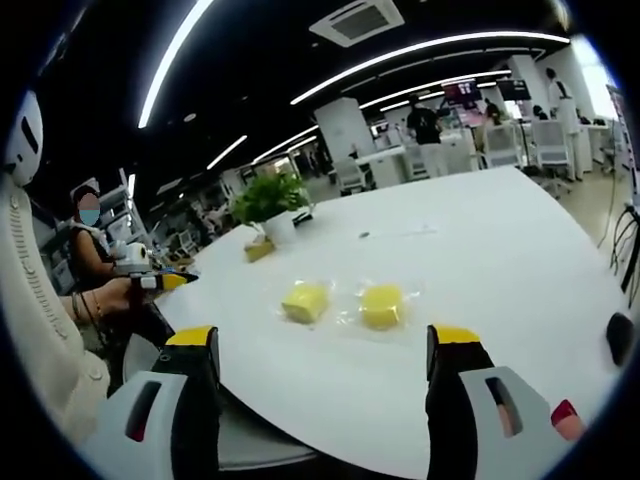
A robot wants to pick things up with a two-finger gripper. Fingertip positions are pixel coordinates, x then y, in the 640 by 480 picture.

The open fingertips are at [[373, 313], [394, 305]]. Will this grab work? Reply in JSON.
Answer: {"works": false, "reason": "too_narrow"}

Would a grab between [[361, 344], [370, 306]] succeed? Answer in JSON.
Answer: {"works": false, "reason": "finger_hits_object"}

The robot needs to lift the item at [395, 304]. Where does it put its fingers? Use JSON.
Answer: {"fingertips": [[360, 316], [407, 301]]}

